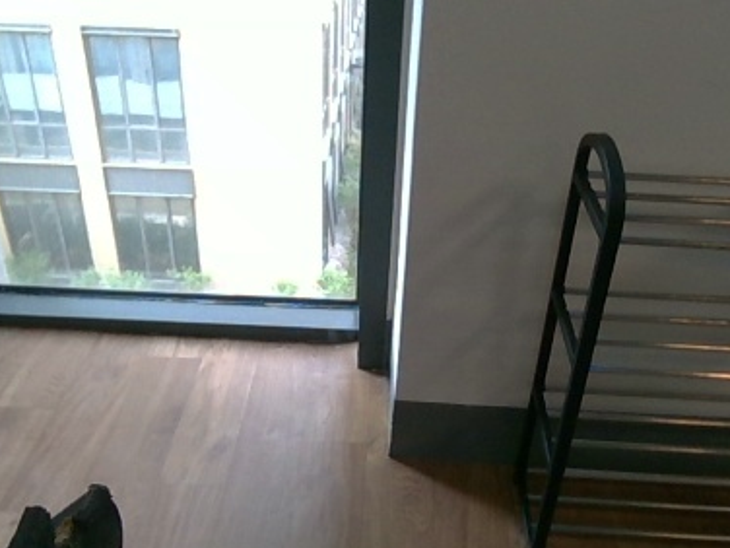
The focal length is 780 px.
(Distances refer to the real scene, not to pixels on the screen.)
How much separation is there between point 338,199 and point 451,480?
24.54 inches

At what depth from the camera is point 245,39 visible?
53.66 inches

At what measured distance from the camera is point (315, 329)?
1.404 meters

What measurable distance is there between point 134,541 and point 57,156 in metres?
0.842

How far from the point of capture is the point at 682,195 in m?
0.843

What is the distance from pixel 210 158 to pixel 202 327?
320mm

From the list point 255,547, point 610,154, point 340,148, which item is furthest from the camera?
point 340,148

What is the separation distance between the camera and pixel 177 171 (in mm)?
1498

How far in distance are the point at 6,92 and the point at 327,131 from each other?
59.6 centimetres

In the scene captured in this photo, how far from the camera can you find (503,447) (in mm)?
1077

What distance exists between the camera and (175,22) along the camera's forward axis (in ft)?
4.479

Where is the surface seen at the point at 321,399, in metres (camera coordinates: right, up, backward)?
(-0.070, -0.201, -1.231)

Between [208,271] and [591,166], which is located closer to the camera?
[591,166]

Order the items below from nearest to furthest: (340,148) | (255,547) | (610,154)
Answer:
(610,154)
(255,547)
(340,148)

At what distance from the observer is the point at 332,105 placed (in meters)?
1.398

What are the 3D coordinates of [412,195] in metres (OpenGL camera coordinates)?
(0.054, 0.088, -0.898)

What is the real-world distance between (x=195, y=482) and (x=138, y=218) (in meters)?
0.672

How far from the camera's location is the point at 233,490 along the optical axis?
3.404ft

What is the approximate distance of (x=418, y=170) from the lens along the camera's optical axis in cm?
88.2

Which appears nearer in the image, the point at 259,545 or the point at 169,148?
the point at 259,545

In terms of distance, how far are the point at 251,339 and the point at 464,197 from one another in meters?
0.631

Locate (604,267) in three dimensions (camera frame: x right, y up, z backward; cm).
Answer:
(20.5, 0.5, -66.9)
